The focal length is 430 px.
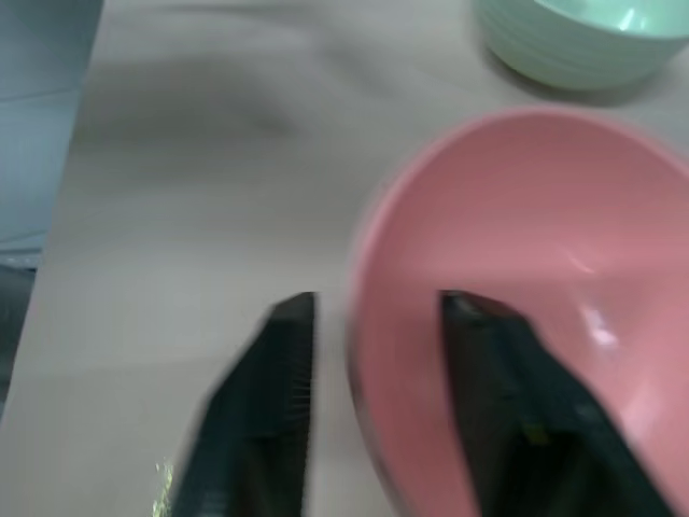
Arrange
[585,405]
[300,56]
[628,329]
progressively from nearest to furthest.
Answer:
[585,405], [628,329], [300,56]

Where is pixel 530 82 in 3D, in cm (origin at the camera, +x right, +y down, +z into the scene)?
(11.4, -10.4, 24.7)

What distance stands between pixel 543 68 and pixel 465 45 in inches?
2.33

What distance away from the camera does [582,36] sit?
0.621 ft

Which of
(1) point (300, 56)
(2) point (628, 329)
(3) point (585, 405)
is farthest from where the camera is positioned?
(1) point (300, 56)

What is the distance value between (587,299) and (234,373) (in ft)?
0.449

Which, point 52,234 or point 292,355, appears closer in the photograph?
point 292,355

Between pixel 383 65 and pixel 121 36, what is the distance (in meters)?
0.148

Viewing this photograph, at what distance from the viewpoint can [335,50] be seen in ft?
0.801

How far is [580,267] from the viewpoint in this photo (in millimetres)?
153

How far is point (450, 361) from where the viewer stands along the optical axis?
0.091 m

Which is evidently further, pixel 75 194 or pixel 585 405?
pixel 75 194

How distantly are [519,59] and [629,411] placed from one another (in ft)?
0.581

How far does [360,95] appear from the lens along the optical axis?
0.229 metres

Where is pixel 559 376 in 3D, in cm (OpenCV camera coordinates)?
(3.4, 1.8, 6.5)

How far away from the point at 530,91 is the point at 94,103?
0.238 metres

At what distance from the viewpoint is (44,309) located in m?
0.162

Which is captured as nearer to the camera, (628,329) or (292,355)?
(292,355)

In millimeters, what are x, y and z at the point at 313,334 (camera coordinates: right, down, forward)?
(-5, 15, 85)

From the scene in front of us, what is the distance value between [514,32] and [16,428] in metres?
0.270

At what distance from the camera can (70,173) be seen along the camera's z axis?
0.629 feet

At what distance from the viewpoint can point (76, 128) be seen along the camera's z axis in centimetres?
20.4

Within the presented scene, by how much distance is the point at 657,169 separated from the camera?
131 millimetres
